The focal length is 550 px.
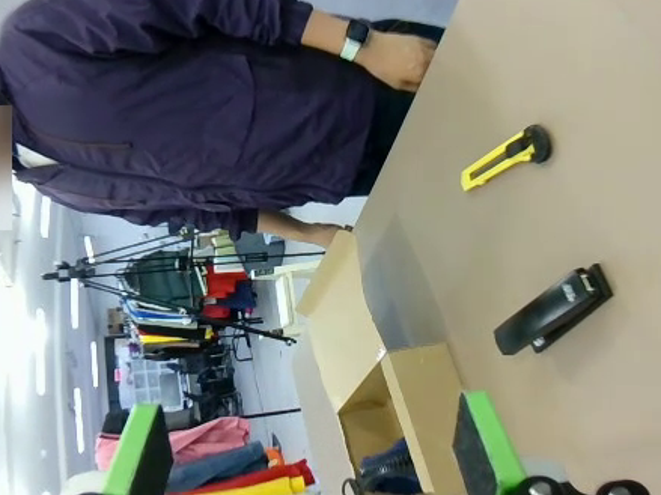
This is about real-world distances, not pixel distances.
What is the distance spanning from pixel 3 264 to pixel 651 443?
204.01 inches

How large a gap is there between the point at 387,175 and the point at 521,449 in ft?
1.412

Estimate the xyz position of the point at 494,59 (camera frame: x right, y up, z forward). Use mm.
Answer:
(174, 198, 537)

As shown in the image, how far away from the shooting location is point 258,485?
2.054 meters

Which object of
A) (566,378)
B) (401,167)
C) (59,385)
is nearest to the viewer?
(566,378)

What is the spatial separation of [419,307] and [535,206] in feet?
0.894

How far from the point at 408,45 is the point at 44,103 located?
56.5 cm

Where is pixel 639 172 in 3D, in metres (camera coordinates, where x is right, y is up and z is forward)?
(0.245, 0.060, 0.384)

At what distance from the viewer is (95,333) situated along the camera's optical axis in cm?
633.2

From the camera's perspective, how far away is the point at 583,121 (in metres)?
0.435

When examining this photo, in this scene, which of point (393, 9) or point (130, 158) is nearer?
point (130, 158)

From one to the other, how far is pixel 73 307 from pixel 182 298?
6.782ft

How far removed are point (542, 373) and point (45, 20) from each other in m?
0.797

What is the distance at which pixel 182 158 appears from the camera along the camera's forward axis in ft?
2.663

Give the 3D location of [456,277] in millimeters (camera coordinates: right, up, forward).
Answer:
(153, -36, 648)

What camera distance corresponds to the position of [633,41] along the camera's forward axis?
1.207 feet

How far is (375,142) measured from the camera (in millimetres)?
881

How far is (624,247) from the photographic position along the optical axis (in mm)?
406

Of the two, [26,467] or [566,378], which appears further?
[26,467]

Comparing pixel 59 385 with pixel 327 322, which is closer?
pixel 327 322

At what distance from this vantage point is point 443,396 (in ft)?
2.082

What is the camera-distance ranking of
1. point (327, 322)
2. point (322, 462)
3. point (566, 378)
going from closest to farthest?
point (566, 378), point (327, 322), point (322, 462)

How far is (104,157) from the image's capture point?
0.800 meters
